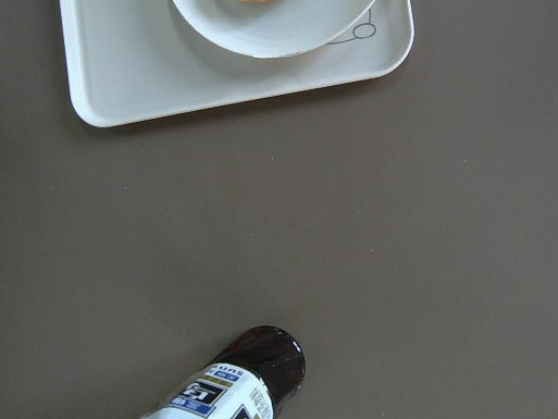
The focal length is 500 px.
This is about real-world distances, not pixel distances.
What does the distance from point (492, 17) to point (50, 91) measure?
0.395 m

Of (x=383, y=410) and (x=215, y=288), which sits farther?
(x=215, y=288)

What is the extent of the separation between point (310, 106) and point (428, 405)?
0.256 metres

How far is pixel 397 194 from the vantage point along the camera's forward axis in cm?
39.6

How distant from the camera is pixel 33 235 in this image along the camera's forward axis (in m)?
0.488

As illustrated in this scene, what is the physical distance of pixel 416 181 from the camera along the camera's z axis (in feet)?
1.286

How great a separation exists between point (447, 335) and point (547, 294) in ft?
0.263

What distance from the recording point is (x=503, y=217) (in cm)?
37.5

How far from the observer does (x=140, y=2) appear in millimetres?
454

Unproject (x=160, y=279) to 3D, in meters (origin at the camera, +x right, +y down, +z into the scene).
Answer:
(-0.104, 0.061, 0.453)

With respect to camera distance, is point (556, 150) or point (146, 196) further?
point (146, 196)

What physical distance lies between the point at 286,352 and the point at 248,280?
0.069m

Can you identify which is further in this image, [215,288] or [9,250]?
[9,250]

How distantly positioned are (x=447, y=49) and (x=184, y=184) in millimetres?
246

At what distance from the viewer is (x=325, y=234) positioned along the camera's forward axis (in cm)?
41.2

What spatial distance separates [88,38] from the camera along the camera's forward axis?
1.536 ft

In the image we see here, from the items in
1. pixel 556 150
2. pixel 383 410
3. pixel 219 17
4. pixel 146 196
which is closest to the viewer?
pixel 556 150

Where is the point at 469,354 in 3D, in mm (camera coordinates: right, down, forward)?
(146, 111, 383)

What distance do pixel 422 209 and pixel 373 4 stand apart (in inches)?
6.64

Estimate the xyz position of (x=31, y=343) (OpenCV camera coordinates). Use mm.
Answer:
(-233, 126, 490)

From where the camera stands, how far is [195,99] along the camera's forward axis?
439 millimetres

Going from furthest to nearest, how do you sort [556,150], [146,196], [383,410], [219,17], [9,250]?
[9,250], [146,196], [219,17], [383,410], [556,150]

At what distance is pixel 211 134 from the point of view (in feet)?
1.438
